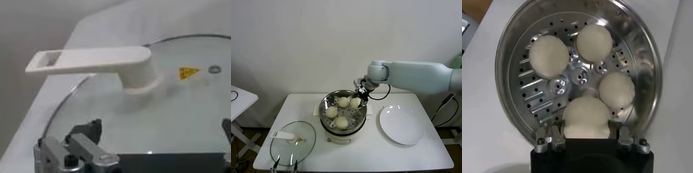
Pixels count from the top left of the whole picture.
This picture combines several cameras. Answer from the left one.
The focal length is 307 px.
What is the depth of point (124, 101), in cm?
39.5
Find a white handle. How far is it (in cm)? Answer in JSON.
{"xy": [93, 61], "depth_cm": 33.9}
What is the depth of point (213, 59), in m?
0.400
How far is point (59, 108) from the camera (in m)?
0.439
